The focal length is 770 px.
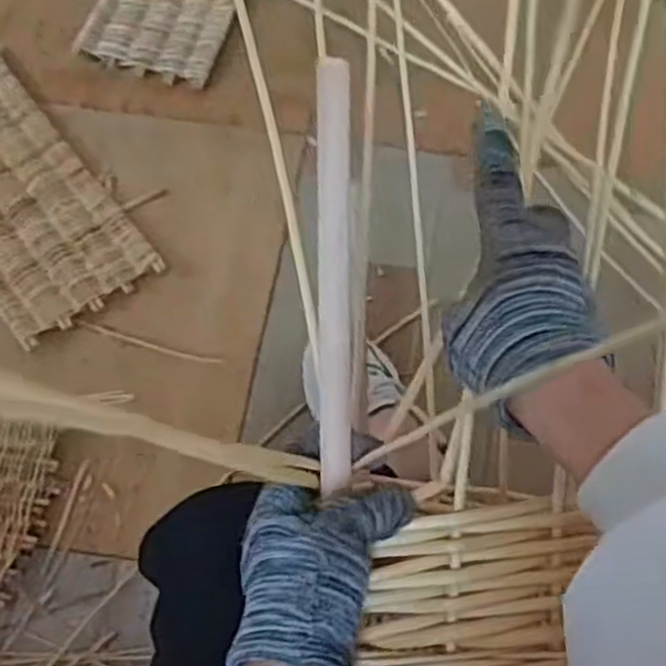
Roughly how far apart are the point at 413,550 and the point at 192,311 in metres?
0.67

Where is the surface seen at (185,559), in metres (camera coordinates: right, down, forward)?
(-0.082, 0.128, 0.425)

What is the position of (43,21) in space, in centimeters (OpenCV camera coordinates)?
(-40.6, -42.9, 124.7)

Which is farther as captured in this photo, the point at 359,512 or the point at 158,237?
the point at 158,237

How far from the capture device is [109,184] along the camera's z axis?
110.4 centimetres

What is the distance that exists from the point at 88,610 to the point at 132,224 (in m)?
0.49

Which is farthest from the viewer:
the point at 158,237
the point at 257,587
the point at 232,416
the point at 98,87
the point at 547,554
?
the point at 98,87

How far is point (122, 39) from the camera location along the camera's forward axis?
1226 millimetres

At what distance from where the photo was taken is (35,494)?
89.0 centimetres

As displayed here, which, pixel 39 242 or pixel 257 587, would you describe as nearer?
pixel 257 587

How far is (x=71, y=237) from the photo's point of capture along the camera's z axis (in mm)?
1059

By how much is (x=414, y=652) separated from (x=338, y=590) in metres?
0.09

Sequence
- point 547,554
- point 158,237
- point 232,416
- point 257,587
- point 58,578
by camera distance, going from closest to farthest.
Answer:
1. point 257,587
2. point 547,554
3. point 58,578
4. point 232,416
5. point 158,237

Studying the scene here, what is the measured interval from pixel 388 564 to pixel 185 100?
0.94 m

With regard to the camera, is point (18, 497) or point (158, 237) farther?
point (158, 237)

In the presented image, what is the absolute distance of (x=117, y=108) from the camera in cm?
116.8

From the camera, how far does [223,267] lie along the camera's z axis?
3.332 ft

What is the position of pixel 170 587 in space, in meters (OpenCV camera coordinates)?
(-0.090, 0.143, 0.422)

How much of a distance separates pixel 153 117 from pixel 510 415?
942 millimetres

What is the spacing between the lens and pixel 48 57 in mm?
1212

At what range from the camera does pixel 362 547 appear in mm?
324

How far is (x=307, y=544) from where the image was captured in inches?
12.54

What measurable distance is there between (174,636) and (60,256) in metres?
0.73
